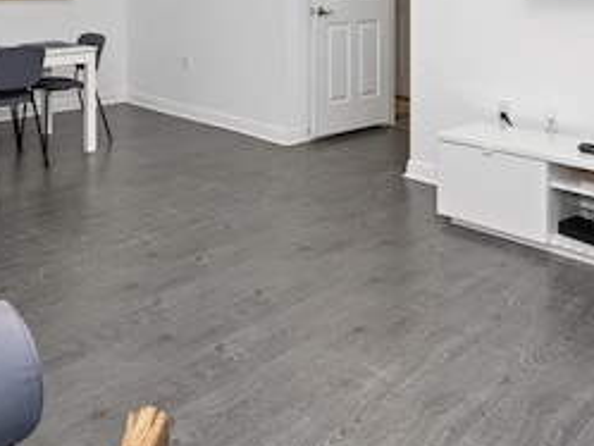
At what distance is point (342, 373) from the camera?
2.60m

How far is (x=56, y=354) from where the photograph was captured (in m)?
2.66

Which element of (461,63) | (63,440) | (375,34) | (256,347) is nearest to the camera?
(63,440)

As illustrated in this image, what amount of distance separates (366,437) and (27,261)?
1.88m

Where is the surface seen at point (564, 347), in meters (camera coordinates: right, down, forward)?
(0.90, 0.41, 2.81)

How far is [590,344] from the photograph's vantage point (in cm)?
284

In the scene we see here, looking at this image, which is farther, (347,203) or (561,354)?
(347,203)

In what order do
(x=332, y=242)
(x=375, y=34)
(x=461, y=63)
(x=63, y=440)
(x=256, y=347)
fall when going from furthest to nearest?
(x=375, y=34) > (x=461, y=63) > (x=332, y=242) > (x=256, y=347) > (x=63, y=440)

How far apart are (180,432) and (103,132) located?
4.37 m

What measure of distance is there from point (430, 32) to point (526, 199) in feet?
4.60

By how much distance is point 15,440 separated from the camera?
51.8 inches

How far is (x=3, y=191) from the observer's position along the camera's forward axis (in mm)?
4535

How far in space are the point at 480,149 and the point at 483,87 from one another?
73 cm

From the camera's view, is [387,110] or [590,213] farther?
[387,110]

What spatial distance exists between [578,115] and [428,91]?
0.95 metres

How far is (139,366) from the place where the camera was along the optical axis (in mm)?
2603

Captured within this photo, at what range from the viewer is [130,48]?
741 cm

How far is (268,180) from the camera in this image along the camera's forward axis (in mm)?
4896

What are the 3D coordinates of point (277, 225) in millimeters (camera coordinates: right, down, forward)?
(-101, 0, 4040)

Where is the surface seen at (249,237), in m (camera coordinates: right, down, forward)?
(-0.24, 0.06, 3.85)

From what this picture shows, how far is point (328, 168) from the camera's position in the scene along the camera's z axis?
17.2ft

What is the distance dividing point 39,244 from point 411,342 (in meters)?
1.85
